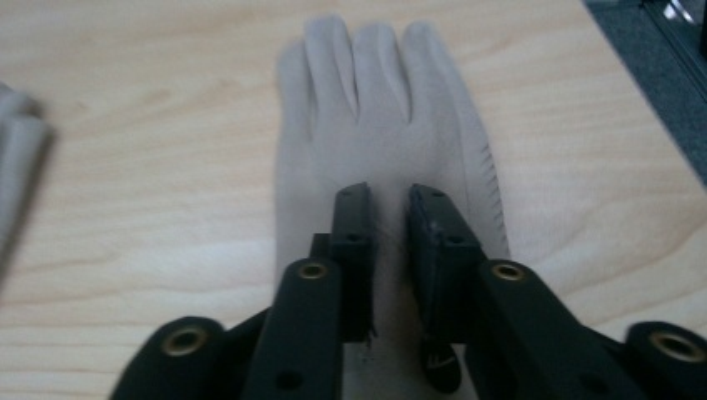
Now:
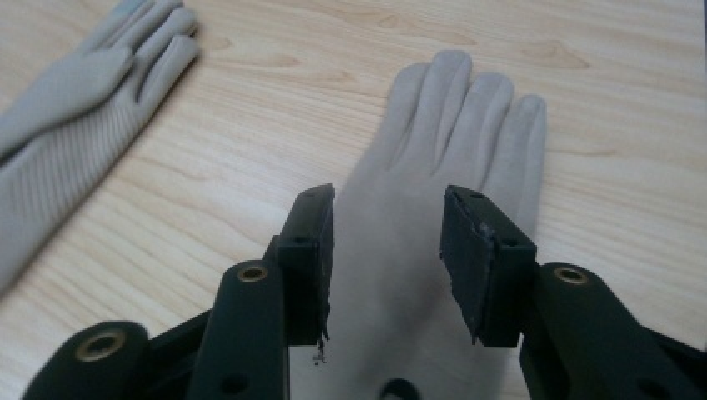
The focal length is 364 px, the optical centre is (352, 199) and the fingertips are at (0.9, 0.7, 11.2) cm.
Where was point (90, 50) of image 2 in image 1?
out of view
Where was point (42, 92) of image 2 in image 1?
out of view
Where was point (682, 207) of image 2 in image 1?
[592, 58]
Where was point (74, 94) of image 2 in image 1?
out of view
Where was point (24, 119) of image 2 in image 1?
out of view
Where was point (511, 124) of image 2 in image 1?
[409, 49]
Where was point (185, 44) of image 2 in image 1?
[30, 127]
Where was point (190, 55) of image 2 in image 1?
[41, 136]
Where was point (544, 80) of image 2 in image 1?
[416, 6]
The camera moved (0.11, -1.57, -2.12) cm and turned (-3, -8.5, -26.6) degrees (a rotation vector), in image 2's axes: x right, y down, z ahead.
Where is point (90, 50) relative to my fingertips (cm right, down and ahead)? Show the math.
Match in image 1: out of view, so can't triangulate
Depth by eye: about 20.2 cm
Right of the camera: about -14.7 cm
Down from the camera: about -8.4 cm
From the fingertips = (right, down, depth) - fingertips = (-14.7, -8.4, 20.2) - (0.9, 0.7, 11.2) = (-15.6, -9.1, 9.0) cm
Between the fingers? no
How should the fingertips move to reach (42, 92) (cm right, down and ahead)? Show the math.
Match in image 1: out of view, so can't triangulate
Depth by eye: about 18.1 cm
Right of the camera: about -15.6 cm
Down from the camera: about -5.4 cm
From the fingertips = (right, down, depth) - fingertips = (-15.6, -5.4, 18.1) - (0.9, 0.7, 11.2) = (-16.5, -6.1, 6.9) cm
Between the fingers? no
